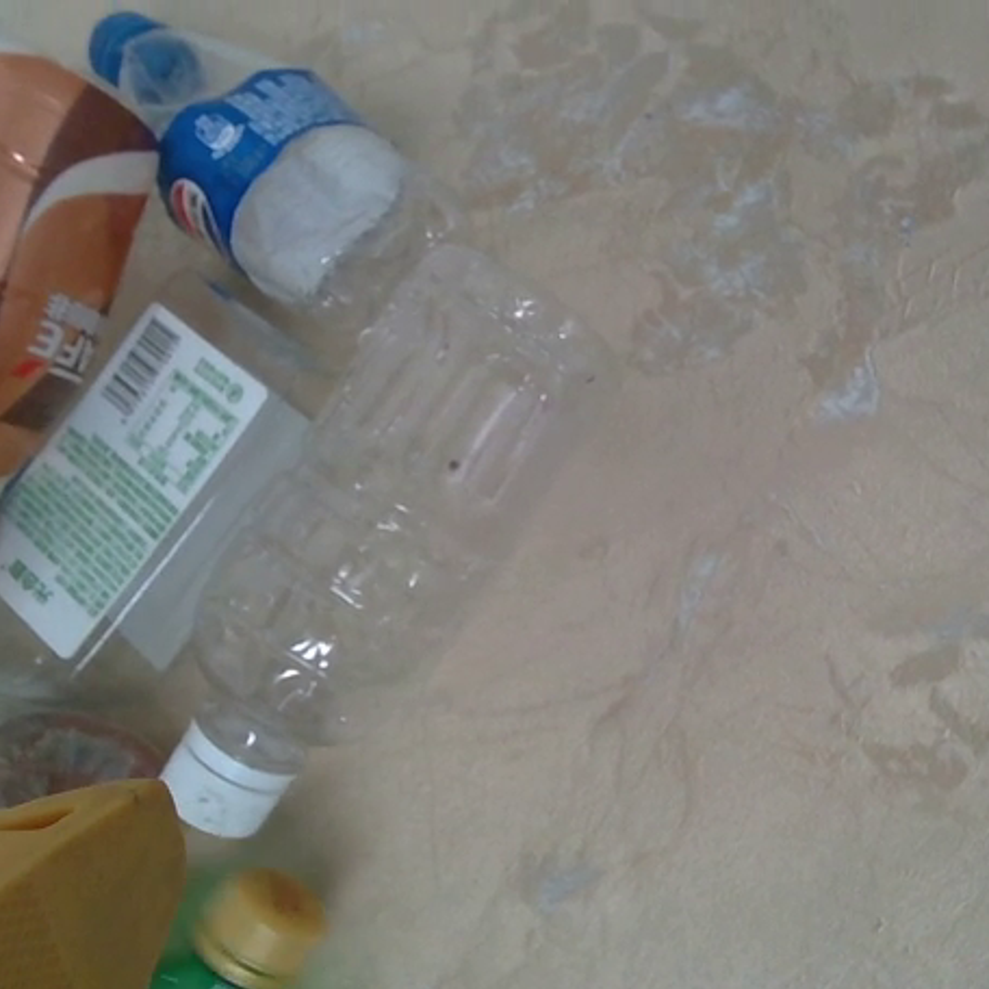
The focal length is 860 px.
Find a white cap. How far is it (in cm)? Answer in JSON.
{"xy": [224, 797], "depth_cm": 21.7}
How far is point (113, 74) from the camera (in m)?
0.28
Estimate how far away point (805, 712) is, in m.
0.23
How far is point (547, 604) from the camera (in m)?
0.25
